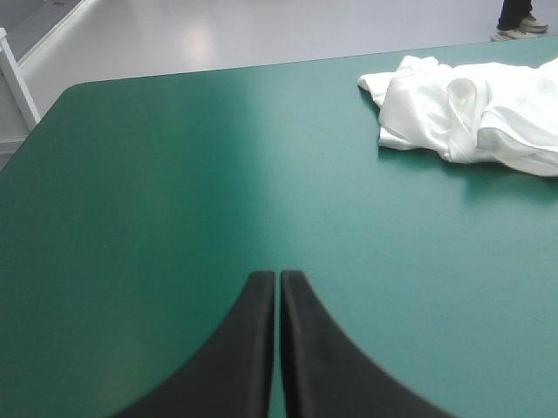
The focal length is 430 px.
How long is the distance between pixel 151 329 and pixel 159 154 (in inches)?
10.12

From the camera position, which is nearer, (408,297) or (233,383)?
(233,383)

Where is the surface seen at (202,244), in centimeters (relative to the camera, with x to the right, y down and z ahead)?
(-6.6, 5.2, 39.3)

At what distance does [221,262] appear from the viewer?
374 mm

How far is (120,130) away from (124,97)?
0.372 ft

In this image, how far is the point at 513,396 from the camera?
26.3cm

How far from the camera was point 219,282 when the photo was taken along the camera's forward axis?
1.167ft

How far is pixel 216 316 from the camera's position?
0.329 metres

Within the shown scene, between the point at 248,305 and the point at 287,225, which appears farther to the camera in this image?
the point at 287,225

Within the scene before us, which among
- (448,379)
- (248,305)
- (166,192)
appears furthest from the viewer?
(166,192)

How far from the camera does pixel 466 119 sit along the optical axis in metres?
0.472

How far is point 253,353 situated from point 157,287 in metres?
0.300

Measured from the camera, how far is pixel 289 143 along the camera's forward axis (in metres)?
0.526

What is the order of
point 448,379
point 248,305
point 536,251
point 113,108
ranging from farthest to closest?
point 113,108 → point 536,251 → point 448,379 → point 248,305

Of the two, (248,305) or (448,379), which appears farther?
(448,379)

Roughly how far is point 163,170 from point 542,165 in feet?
1.313

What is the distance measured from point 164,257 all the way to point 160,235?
0.031 m

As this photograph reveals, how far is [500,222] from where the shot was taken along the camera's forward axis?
1.274ft

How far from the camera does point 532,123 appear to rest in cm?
43.7

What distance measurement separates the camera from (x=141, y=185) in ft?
1.570

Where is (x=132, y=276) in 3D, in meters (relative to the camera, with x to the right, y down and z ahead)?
(-0.121, 0.076, 0.368)

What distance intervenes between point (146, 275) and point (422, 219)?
0.824 feet

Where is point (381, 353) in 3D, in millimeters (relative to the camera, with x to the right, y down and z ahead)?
(70, 111, 289)
